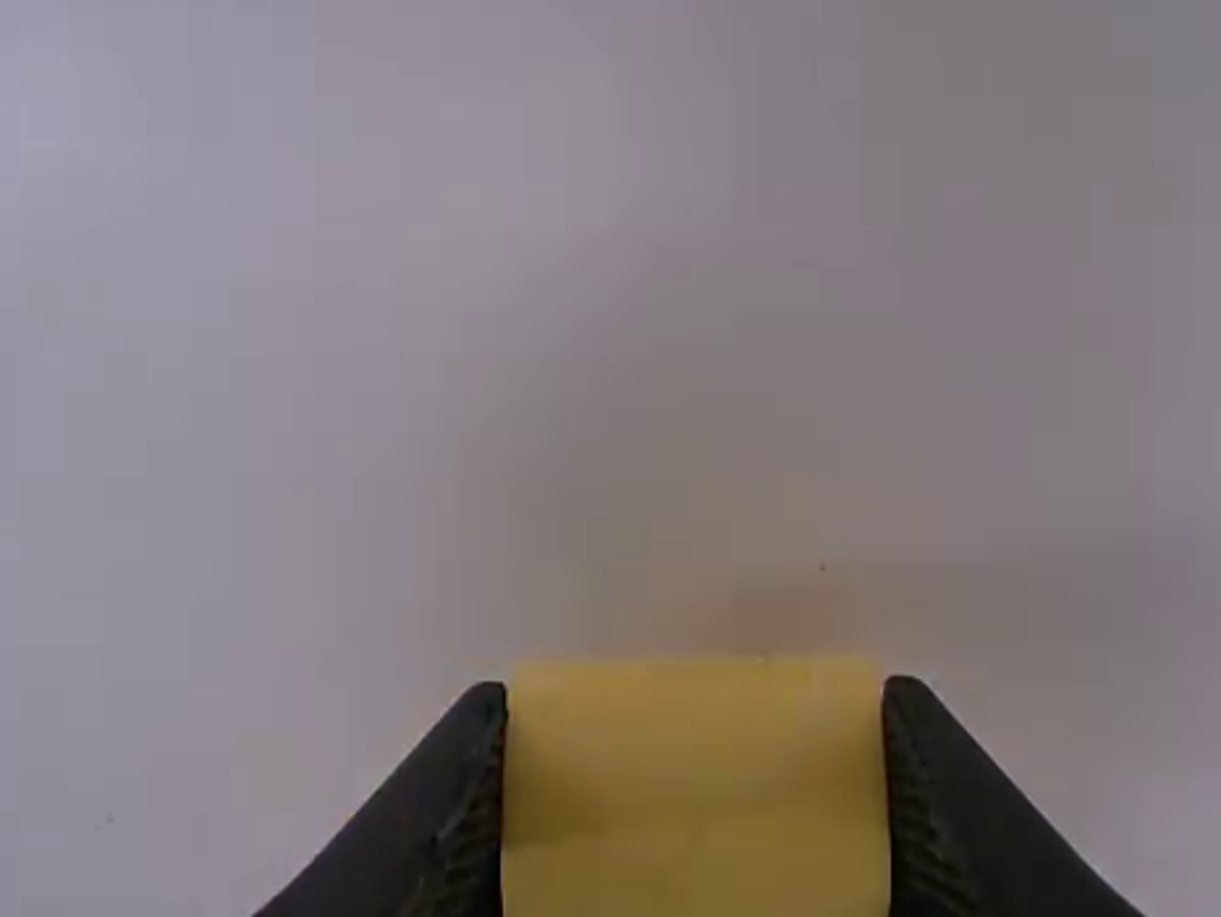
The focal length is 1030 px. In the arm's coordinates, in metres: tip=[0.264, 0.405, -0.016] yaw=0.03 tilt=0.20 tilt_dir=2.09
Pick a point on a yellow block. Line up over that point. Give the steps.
Yellow block: at (693, 826)
Spot straight below the gripper: (702, 740)
Error right in the picture ≈ 0.001 m
Error up in the picture ≈ 0.001 m
Picture right, in the arm's axes = (cos(yaw), sin(yaw)) = (cos(0.03), sin(0.03)) = (1.000, 0.030)
Picture up, in the arm's axes = (-sin(yaw), cos(yaw)) = (-0.030, 1.000)
Move = error right × picture right + error up × picture up = 0.001 × (1.000, 0.030) + 0.001 × (-0.030, 1.000) = (0.001, 0.001) m
Goal = tip + move = (0.264, 0.405) + (0.001, 0.001) = (0.265, 0.406) m
Distance to move = √(0.001² + 0.001²) = 0.001 m
Already lined up (within 0.02 m)? 0.001 < 0.02, so yes
